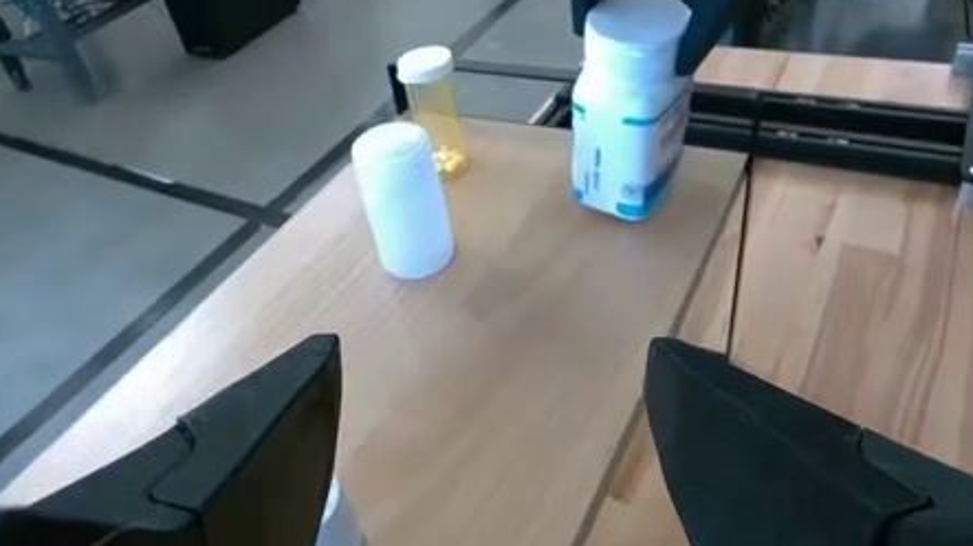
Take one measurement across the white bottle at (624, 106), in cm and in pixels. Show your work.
Physical size ≈ 4.6 cm
Edge pixels: (573, 106), (687, 106)
Size in the image = 687 - 573 = 114 px
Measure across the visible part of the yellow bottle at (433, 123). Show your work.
Physical size ≈ 6.3 cm
Edge pixels: (422, 49), (441, 175)
Size in the image = sqrt((441 - 422)^2 + (175 - 49)^2) = 127 px
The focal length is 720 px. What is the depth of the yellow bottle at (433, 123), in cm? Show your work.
Depth = focal length * physical size / size in the image = 720 * 6.3 / 127 = 35.7 cm
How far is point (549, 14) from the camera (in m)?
2.877
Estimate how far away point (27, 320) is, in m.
1.962
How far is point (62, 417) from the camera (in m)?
1.654
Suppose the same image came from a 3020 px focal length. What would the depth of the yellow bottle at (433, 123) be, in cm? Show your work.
Depth = focal length * physical size / size in the image = 3020 * 6.3 / 127 = 149.8 cm
